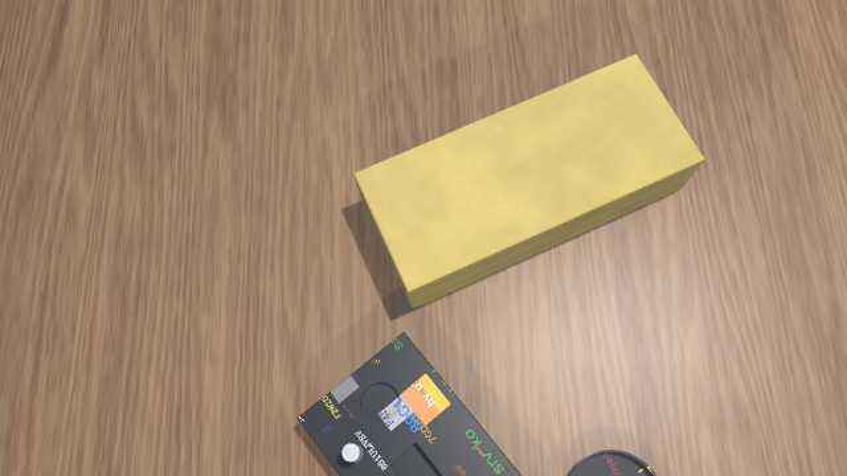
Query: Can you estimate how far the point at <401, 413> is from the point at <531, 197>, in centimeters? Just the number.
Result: 13.2
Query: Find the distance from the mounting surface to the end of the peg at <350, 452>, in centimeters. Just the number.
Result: 1.5
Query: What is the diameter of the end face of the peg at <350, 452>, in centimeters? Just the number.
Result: 0.9
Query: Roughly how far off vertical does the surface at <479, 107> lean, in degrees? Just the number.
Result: 90
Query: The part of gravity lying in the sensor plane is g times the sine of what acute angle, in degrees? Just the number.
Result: 19
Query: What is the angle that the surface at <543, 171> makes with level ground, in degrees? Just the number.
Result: 0
